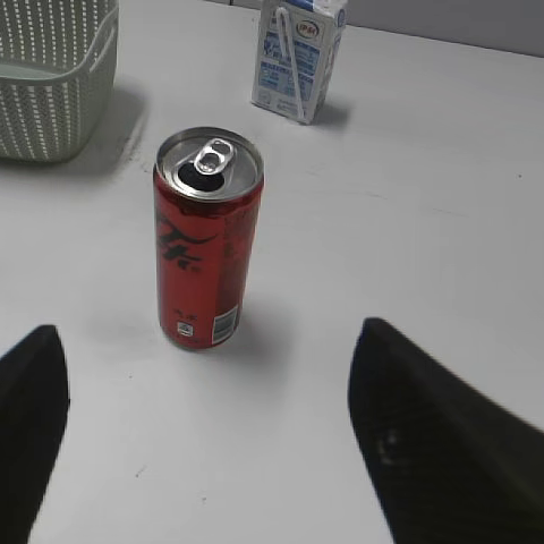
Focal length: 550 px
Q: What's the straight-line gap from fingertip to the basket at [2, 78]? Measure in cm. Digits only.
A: 32.4
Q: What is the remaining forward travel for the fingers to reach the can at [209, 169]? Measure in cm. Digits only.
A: 15.5
